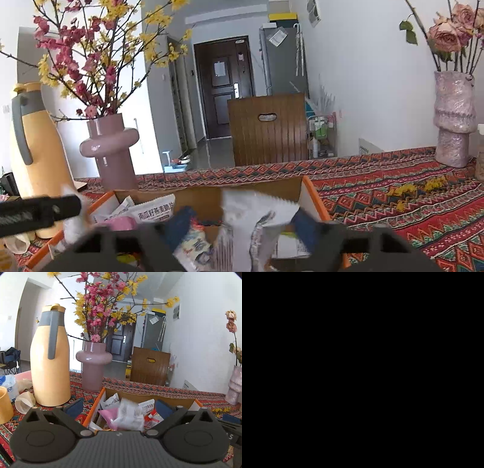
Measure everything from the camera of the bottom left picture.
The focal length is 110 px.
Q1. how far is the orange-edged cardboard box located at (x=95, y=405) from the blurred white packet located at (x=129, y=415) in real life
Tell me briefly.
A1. About 0.082 m, straight-line.

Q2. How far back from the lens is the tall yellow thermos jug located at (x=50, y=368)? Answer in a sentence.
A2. That's 0.267 m.

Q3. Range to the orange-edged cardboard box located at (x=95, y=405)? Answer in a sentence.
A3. The camera is 0.246 m from the orange-edged cardboard box located at (x=95, y=405).

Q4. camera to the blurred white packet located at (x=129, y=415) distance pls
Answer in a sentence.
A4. Its depth is about 0.224 m.

